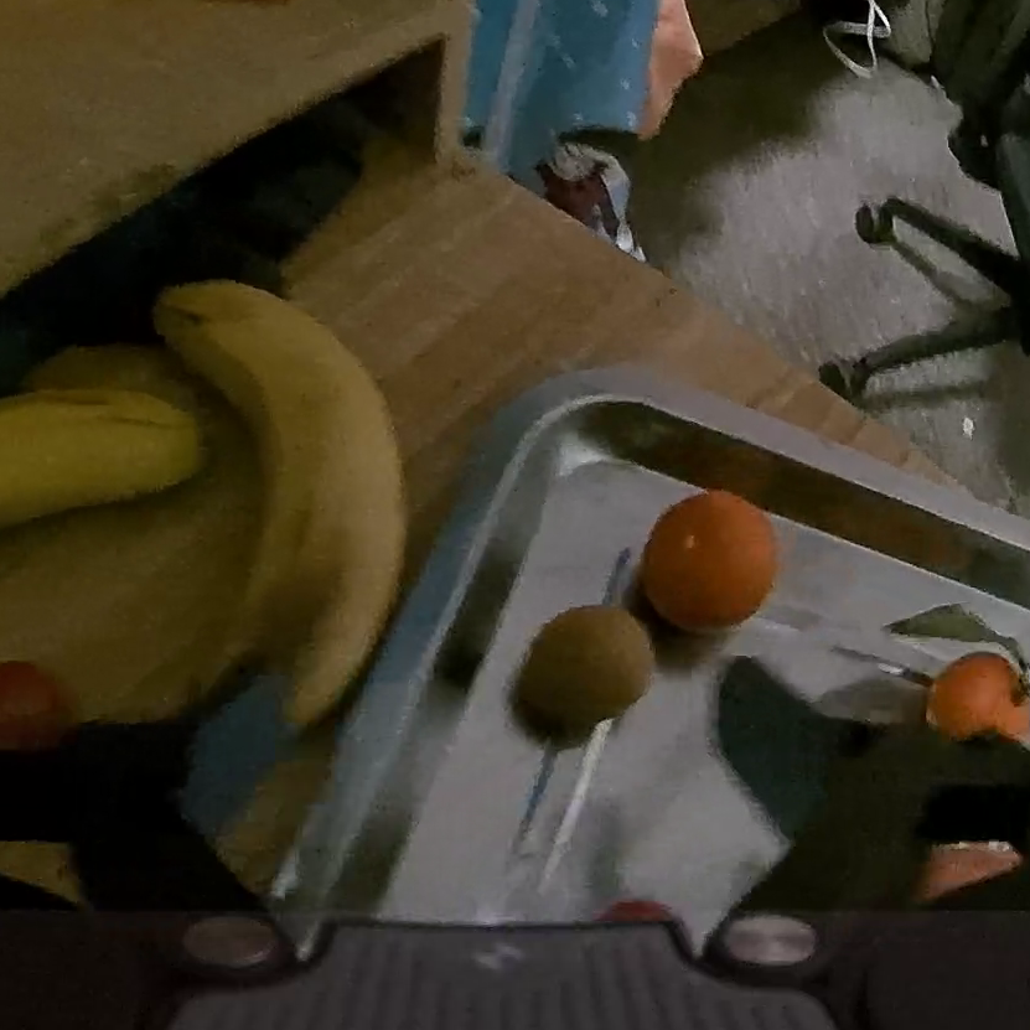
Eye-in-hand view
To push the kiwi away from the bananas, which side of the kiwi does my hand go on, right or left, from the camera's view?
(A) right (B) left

B

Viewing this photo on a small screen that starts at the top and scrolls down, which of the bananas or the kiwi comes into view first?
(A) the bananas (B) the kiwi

A

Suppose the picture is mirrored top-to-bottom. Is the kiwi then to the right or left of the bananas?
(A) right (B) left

A

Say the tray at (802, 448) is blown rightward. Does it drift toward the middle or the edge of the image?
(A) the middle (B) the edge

B

